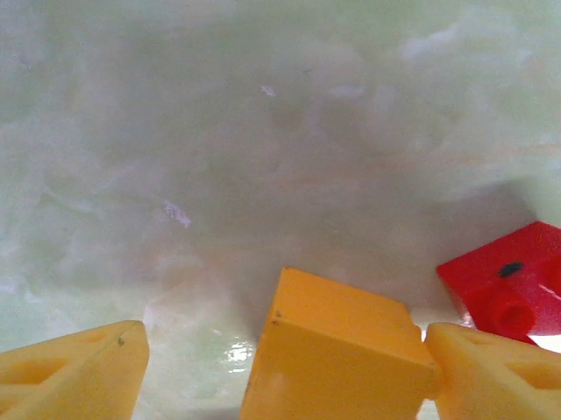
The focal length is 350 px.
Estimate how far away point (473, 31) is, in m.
0.088
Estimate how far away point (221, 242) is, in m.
0.106
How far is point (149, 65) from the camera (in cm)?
9.7
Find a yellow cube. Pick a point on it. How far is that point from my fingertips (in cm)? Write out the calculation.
Where the fingertips would meet: at (284, 317), depth ~ 9.5 cm
Yellow cube: at (342, 354), depth ~ 7.8 cm
Forward = object depth - fingertip depth = 7.8 - 9.5 = -1.7 cm
Right of the fingertips ~ 1.3 cm
Down from the fingertips ~ 0.3 cm
Straight-line distance = sqrt(forward**2 + right**2 + down**2) = sqrt((-1.7)**2 + 1.3**2 + 0.3**2) = 2.2 cm
